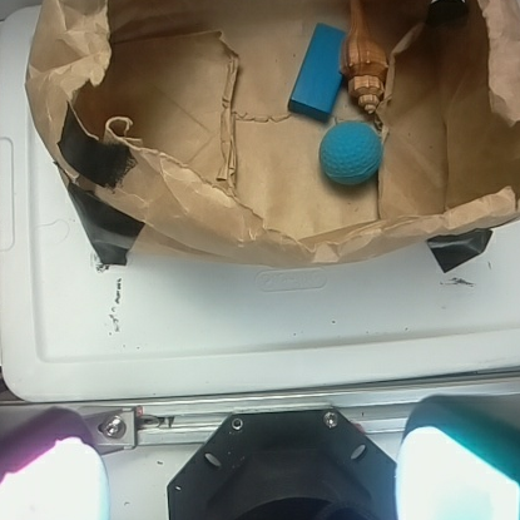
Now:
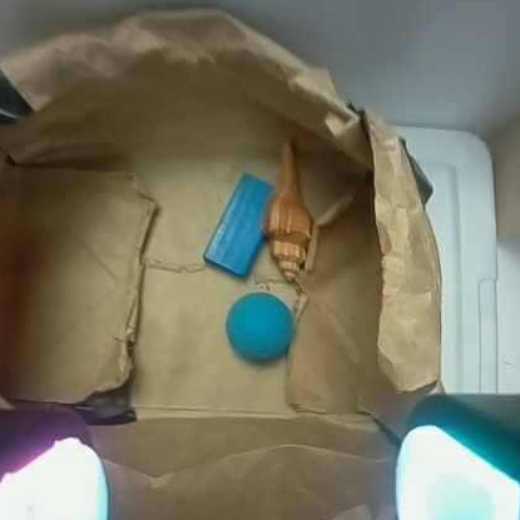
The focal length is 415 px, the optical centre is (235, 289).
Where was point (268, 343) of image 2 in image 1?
[362, 160]
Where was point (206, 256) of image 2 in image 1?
[291, 99]
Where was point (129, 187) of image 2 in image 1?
[215, 45]
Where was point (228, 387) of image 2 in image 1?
[324, 219]
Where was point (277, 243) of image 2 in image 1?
[357, 79]
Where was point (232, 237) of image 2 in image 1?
[314, 79]
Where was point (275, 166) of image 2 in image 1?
[343, 16]
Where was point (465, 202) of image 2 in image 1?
hidden
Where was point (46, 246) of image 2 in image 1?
[142, 110]
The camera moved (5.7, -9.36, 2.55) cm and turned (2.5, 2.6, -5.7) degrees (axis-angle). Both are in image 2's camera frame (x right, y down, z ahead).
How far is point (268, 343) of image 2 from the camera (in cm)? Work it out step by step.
In image 1: (362, 160)
Lens distortion: small
Corrected for the turn = (362, 160) rotated by (-2.5, -2.6, 5.7) degrees = (351, 193)
Disparity in y = 193 − 343 = -150 px
Pixels from centre = 193 − 289 = -96 px
Depth = (focal length × move down − pixels from centre × move ahead) ÷ disparity = (415 × (-9.36) − (-96) × 2.55) ÷ (-150) = (-3884.4 − (-244.8)) ÷ (-150) = -3639.6 ÷ (-150) = 24.3 cm
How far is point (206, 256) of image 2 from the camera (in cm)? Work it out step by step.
In image 1: (291, 99)
Lens distortion: small
Corrected for the turn = (291, 99) rotated by (-2.5, -2.6, 5.7) degrees = (288, 127)
Disparity in y = 127 − 256 = -129 px
Pixels from centre = 127 − 289 = -162 px
Depth = (focal length × move down − pixels from centre × move ahead) ÷ disparity = (415 × (-9.36) − (-162) × 2.55) ÷ (-129) = (-3884.4 − (-413.1)) ÷ (-129) = -3471.3 ÷ (-129) = 26.9 cm
